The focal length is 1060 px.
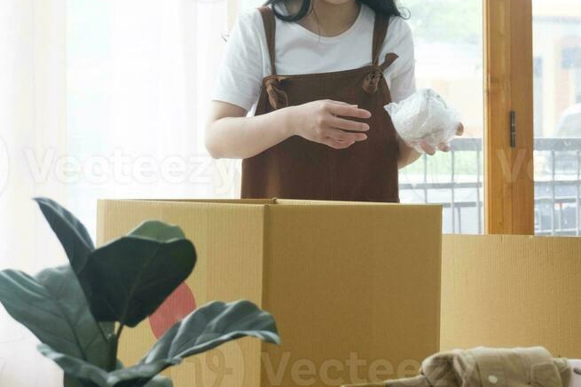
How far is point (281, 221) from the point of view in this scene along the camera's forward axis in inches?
49.4

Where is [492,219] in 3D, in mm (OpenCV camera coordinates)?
(688, 89, 3636)

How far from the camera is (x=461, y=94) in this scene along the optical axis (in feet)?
11.8

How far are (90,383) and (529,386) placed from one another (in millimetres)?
403

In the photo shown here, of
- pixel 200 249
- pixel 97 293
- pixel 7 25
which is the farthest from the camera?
pixel 7 25

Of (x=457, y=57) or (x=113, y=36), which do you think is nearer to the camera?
(x=113, y=36)

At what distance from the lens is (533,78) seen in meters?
3.75

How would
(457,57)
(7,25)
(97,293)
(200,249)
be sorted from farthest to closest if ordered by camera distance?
(457,57) > (7,25) > (200,249) > (97,293)

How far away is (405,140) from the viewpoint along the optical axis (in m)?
1.81

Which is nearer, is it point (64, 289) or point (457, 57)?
point (64, 289)

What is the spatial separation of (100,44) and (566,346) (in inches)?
71.9

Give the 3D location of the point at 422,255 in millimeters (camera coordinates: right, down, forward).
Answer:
(173, 81, 1394)

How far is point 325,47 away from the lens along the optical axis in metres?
2.02

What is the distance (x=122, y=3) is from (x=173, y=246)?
212 cm

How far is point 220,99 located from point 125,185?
0.93m

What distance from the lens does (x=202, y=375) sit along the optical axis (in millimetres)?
1317

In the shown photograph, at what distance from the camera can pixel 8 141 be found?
9.06 ft

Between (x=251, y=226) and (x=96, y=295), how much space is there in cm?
34

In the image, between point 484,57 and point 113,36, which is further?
point 484,57

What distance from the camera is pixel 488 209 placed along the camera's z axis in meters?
3.63

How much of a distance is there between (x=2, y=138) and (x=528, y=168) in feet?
6.06

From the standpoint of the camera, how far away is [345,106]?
177 cm

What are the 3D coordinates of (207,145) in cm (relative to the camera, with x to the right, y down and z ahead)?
(-16, -9, 202)
